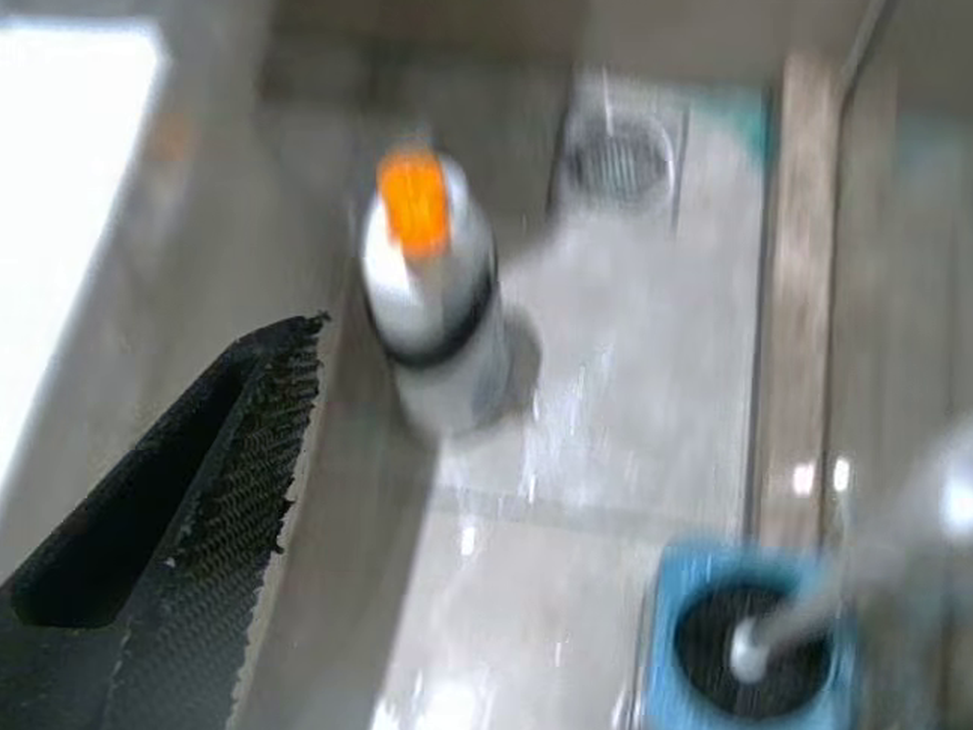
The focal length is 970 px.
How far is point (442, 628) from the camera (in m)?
0.640
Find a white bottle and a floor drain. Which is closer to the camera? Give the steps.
White bottle: pixel (424, 231), depth: about 43.3 cm
Floor drain: pixel (618, 148), depth: about 76.0 cm
Compare the depths: 43.3 < 76.0
Closer to the camera: white bottle
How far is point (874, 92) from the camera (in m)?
0.687
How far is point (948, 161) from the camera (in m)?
0.750
